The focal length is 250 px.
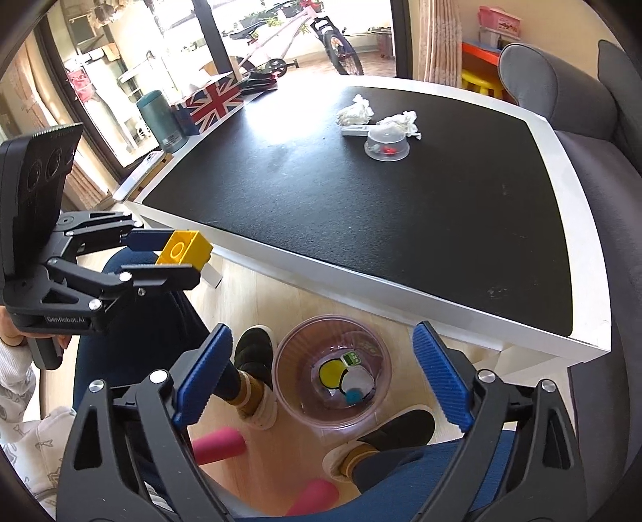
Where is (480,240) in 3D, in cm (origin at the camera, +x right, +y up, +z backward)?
(15.6, 1.9, -20.5)

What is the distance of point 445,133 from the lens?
0.306 metres

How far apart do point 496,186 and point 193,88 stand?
63.9cm

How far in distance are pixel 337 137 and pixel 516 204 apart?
0.263m

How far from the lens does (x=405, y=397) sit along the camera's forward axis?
1.680ft

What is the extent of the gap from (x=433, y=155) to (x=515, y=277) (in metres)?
0.187

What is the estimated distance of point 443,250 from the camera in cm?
20.7

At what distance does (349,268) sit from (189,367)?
6.42 inches

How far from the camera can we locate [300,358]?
51.7 centimetres

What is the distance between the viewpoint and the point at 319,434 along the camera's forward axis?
19.68 inches

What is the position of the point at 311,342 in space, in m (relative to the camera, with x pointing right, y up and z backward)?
(-0.018, -0.180, -0.524)

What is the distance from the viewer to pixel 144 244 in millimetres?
157

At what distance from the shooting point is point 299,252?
9.28 inches

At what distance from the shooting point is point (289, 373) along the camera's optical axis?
18.15 inches

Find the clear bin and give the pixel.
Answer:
(333,372)

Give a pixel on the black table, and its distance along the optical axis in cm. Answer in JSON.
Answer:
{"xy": [361, 209], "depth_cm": 25.0}

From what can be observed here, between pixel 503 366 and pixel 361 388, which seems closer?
pixel 503 366

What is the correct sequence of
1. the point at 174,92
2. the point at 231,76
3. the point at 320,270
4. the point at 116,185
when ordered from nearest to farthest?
the point at 320,270, the point at 231,76, the point at 116,185, the point at 174,92

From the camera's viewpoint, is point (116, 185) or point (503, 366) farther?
point (116, 185)
